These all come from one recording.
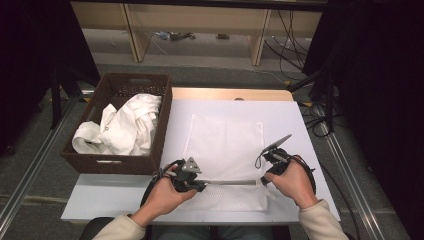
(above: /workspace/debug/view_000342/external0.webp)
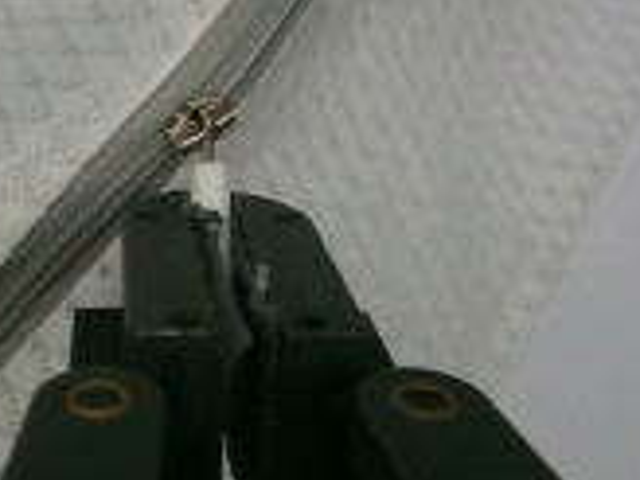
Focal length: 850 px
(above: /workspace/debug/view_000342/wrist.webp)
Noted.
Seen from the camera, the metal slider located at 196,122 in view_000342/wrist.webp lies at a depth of 15 cm.
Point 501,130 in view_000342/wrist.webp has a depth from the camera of 18 cm.
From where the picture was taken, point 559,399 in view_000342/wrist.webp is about 16 cm away.
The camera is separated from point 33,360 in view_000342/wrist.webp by 14 cm.
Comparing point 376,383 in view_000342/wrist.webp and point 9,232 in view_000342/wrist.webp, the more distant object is point 9,232 in view_000342/wrist.webp.
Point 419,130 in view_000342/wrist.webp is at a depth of 18 cm.
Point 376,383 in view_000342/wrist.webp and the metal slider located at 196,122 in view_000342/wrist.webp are 9 cm apart.
